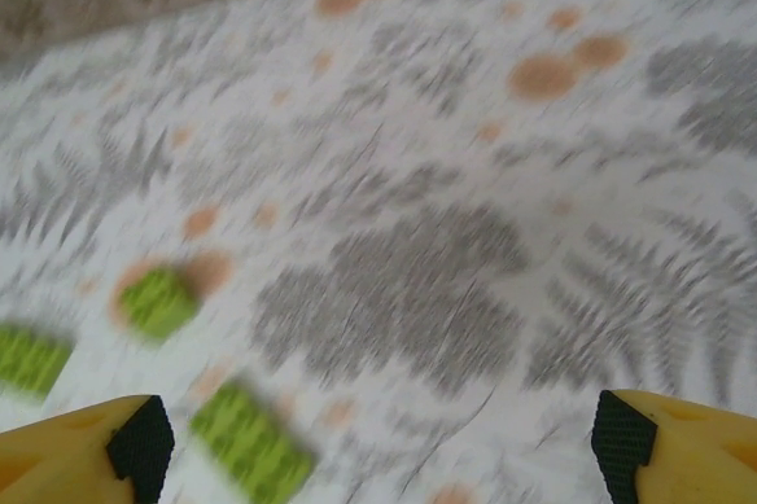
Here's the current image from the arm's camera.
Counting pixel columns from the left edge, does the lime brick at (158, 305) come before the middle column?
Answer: yes
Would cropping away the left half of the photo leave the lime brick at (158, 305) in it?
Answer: no
